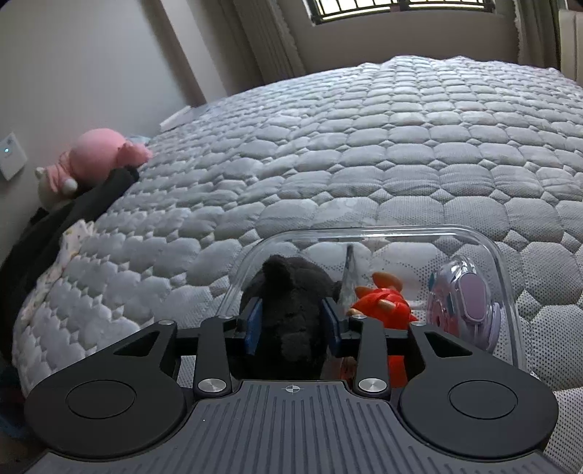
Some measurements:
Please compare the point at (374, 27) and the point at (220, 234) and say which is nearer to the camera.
the point at (220, 234)
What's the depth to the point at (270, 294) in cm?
around 13.9 centimeters
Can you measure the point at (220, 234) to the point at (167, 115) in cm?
around 134.1 centimeters
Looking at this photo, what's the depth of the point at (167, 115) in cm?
around 131.4 centimeters
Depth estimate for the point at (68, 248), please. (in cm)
around 47.3 centimeters
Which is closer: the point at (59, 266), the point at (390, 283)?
the point at (390, 283)
